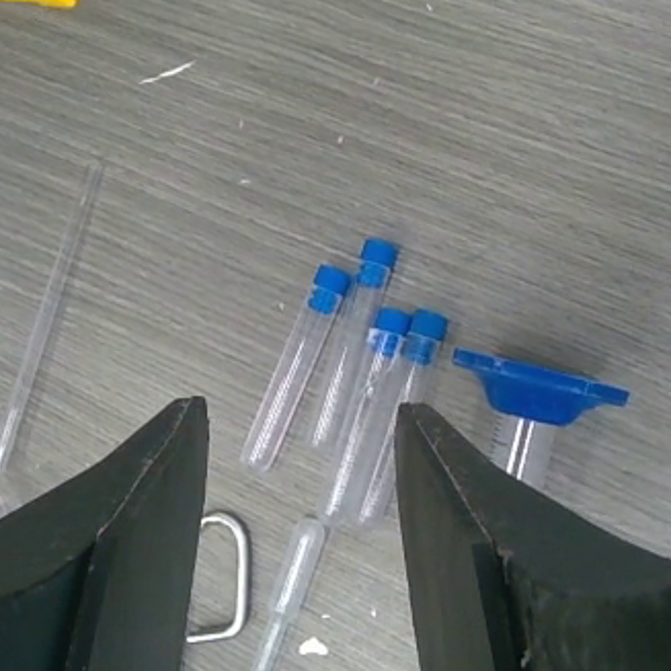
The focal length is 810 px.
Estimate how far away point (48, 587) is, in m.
0.06
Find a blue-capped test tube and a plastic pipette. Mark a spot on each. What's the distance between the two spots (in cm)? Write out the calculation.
Blue-capped test tube: at (329, 292), depth ≈ 30.8 cm
Plastic pipette: at (296, 571), depth ≈ 30.4 cm
Offset across the image ≈ 10.6 cm
Depth offset = 30.8 - 30.4 = 0.4 cm
Distance = √(offset across the image² + depth offset²) = √(10.6² + 0.4²) = 10.6 cm
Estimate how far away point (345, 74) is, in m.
0.33
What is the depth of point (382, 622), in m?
0.30
